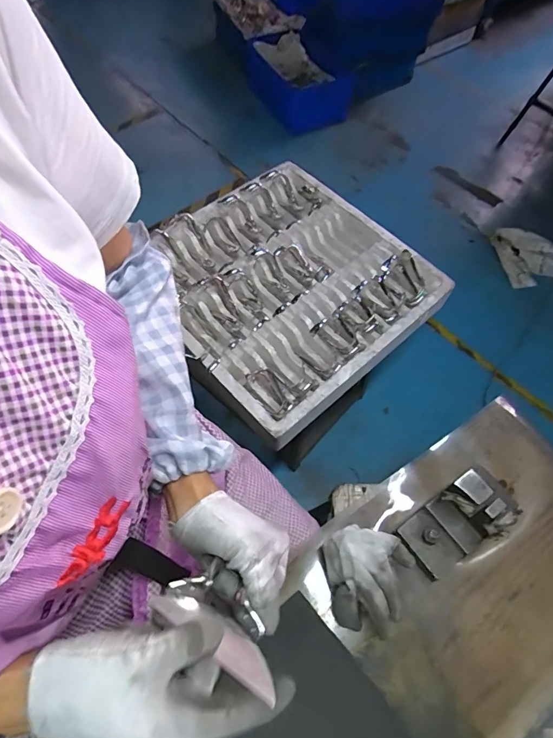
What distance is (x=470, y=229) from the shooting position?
1989mm

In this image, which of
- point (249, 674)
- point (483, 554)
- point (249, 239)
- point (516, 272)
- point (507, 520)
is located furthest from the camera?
point (516, 272)

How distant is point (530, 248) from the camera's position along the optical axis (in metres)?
1.912

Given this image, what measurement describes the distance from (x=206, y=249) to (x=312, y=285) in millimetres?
270

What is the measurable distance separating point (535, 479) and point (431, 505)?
150 millimetres

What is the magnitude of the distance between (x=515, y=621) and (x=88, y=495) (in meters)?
0.446

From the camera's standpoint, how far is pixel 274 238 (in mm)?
1020

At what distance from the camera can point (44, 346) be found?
0.692ft

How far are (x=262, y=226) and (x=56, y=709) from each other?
1.003 meters

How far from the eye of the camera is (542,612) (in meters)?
0.440

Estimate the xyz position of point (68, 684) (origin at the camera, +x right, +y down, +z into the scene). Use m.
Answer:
(-0.110, 0.167, 0.223)

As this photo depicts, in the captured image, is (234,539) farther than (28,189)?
Yes

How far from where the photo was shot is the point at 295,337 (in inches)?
35.23

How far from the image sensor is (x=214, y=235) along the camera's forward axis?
1.026 m

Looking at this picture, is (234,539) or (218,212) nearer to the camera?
(234,539)

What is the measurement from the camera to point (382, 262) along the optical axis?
1.002 meters

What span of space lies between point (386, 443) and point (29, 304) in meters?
1.335

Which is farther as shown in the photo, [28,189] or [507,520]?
[507,520]

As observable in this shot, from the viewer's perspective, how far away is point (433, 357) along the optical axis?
159.1 centimetres

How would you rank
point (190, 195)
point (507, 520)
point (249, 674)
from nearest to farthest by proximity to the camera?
1. point (249, 674)
2. point (507, 520)
3. point (190, 195)

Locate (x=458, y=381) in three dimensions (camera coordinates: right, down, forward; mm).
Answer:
(654, 45, 1519)

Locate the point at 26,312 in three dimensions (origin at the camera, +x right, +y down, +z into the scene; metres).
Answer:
(-0.116, -0.026, 0.202)

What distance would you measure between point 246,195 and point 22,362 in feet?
3.130
